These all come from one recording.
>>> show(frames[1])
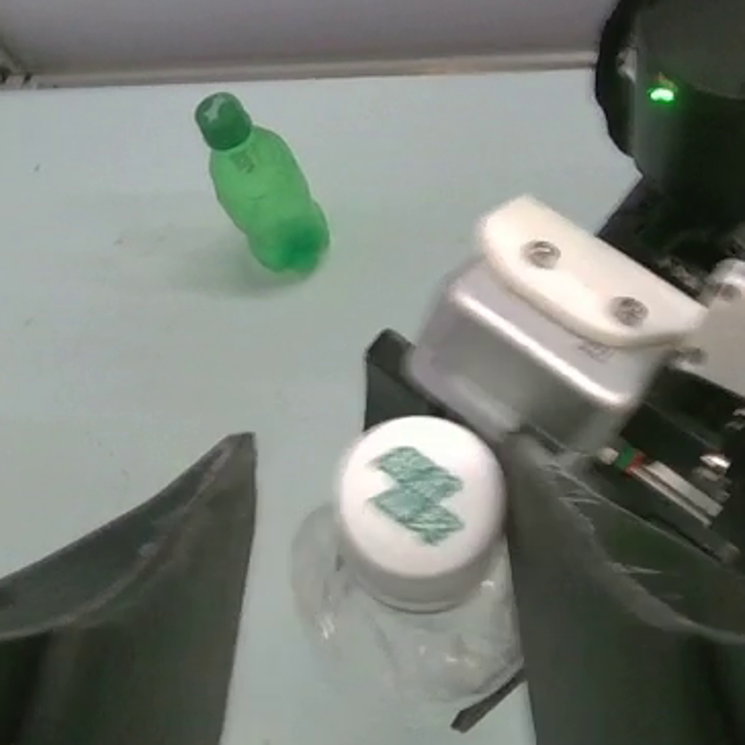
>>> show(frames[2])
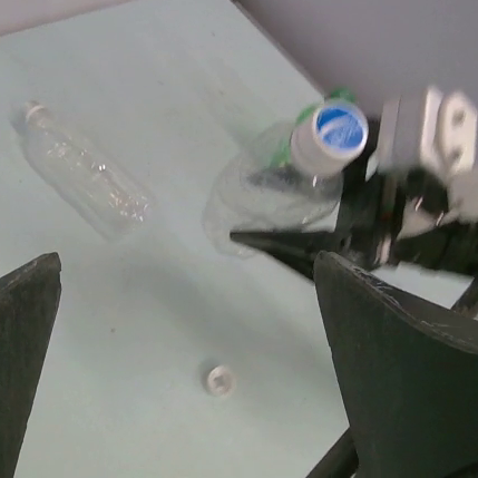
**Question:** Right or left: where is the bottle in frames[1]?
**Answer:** left

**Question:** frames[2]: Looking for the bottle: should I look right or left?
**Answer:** left

